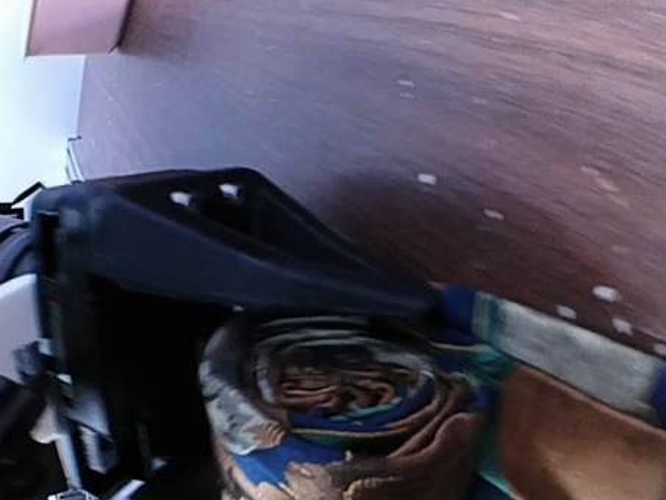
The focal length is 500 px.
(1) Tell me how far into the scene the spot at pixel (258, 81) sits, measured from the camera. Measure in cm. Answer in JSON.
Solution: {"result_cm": 19.3}
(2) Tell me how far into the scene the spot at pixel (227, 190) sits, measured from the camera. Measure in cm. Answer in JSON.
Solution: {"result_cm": 13.8}
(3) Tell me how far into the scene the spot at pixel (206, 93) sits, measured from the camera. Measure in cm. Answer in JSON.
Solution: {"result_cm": 23.3}
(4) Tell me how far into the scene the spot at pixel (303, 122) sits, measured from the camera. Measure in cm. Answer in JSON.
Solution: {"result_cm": 16.8}
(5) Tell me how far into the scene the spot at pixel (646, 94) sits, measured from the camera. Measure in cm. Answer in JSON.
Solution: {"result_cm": 7.9}
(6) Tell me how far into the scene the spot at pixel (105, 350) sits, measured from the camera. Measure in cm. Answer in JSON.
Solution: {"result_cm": 11.8}
